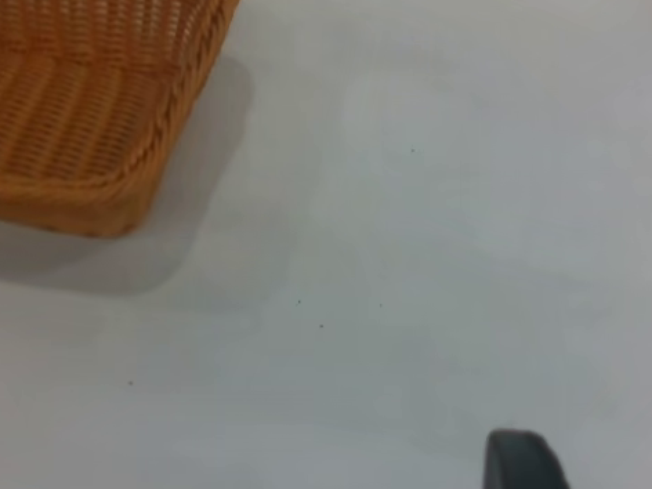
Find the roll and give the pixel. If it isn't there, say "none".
none
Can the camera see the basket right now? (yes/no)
yes
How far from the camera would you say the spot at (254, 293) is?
about 48.4 cm
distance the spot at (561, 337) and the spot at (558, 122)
about 16.3 cm
